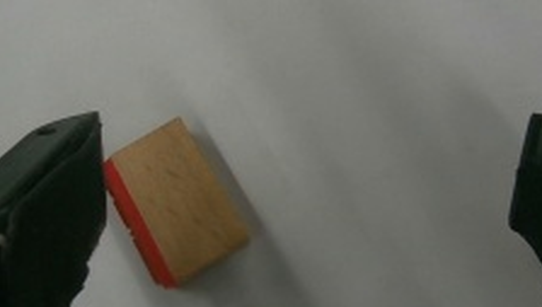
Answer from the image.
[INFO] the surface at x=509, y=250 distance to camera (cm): 14
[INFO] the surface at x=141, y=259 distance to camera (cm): 14
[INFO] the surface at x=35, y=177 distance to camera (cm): 7
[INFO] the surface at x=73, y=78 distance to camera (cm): 15
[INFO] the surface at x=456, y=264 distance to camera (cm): 14
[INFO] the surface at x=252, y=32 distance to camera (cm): 16
